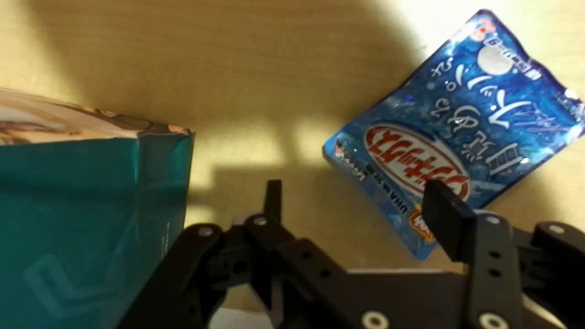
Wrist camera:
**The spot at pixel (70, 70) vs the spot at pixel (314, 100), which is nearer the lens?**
The nearer one is the spot at pixel (314, 100).

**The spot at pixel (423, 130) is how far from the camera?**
Roughly 19cm from the viewpoint.

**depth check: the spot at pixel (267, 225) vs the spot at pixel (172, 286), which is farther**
Probably the spot at pixel (267, 225).

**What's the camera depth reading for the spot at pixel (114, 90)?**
It's 24cm away.

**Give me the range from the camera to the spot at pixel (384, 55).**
That's 20cm.

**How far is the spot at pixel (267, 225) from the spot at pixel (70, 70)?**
Close to 22cm.

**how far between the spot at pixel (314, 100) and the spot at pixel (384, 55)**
Approximately 5cm.

